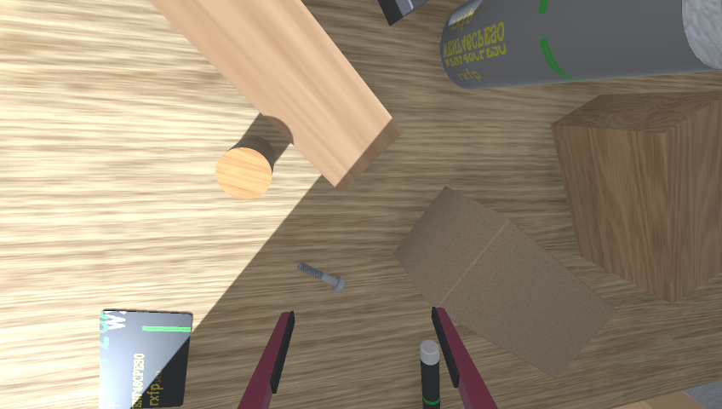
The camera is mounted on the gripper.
Depth of the can at (578, 40) from the viewer? Round it.
About 10 centimeters.
Could you estimate how far the cylinder at (246, 168) is from the camera? Round it.
14 centimeters, roughly.
How far is the marker at (430, 374) located from the can at (578, 40)? Round it.
Just about 26 centimeters.
Where along the depth axis is the marker at (430, 374), counting from the camera? Round it.
Roughly 26 centimeters from the viewpoint.
How far does the camera sit from the card at (143, 359)? Round it.
Close to 21 centimeters.
Check: the bolt at (323, 277) nearer than 30 centimeters to camera? (Y/N)
Y
How far from the camera would you say the block at (291, 78) is? Round it.
The depth is 14 centimeters.
